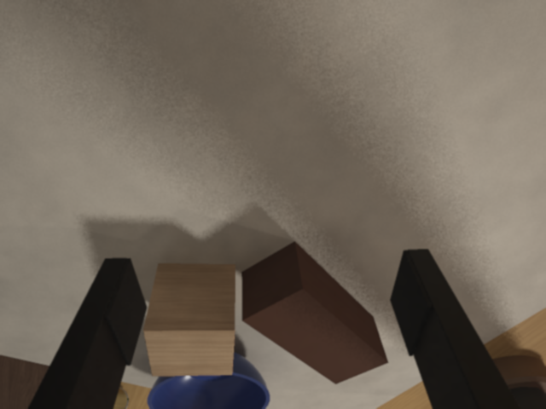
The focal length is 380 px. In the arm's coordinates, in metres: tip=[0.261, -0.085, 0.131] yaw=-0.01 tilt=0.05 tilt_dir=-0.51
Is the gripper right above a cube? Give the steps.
Cube: pixel (191, 319)
Going straight down, the gripper lands at: (256, 131)
Gap right in the picture ≈ -0.038 m
Gap up in the picture ≈ -0.087 m
Picture right, in the arm's axes = (cos(yaw), sin(yaw)) = (cos(-0.01), sin(-0.01)) = (1.000, -0.010)
Picture up, in the arm's axes = (-sin(yaw), cos(yaw)) = (0.010, 1.000)
Move = gap right · picture right + gap up · picture up = -0.038 · (1.000, -0.010) + (-0.087) · (0.010, 1.000) = (-0.039, -0.087) m
Target = tip + move = (0.261, -0.085) + (-0.039, -0.087) = (0.222, -0.172) m
Length of the move = √((-0.039)² + (-0.087)²) = 0.095 m
Lined up (within 0.02 m)? 0.095 ≥ 0.02, so no
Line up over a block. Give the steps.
Block: pixel (310, 315)
Going straight down, the gripper lands at: (256, 131)
Gap right in the picture ≈ 0.026 m
Gap up in the picture ≈ -0.097 m
Picture right, in the arm's axes = (cos(yaw), sin(yaw)) = (cos(-0.01), sin(-0.01)) = (1.000, -0.010)
Picture up, in the arm's axes = (-sin(yaw), cos(yaw)) = (0.010, 1.000)
Move = gap right · picture right + gap up · picture up = 0.026 · (1.000, -0.010) + (-0.097) · (0.010, 1.000) = (0.025, -0.097) m
Target = tip + move = (0.261, -0.085) + (0.025, -0.097) = (0.286, -0.182) m
Length of the move = √(0.025² + (-0.097)²) = 0.100 m
Lined up already (within 0.02 m)? 0.100 ≥ 0.02, so no
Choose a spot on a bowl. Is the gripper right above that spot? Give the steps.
Bowl: pixel (212, 389)
Going straight down, the gripper lands at: (256, 131)
Gap right in the picture ≈ -0.044 m
Gap up in the picture ≈ -0.229 m
Picture right, in the arm's axes = (cos(yaw), sin(yaw)) = (cos(-0.01), sin(-0.01)) = (1.000, -0.010)
Picture up, in the arm's axes = (-sin(yaw), cos(yaw)) = (0.010, 1.000)
Move = gap right · picture right + gap up · picture up = -0.044 · (1.000, -0.010) + (-0.229) · (0.010, 1.000) = (-0.046, -0.229) m
Target = tip + move = (0.261, -0.085) + (-0.046, -0.229) = (0.215, -0.314) m
Length of the move = √((-0.046)² + (-0.229)²) = 0.234 m
Lined up (within 0.02 m)? 0.234 ≥ 0.02, so no
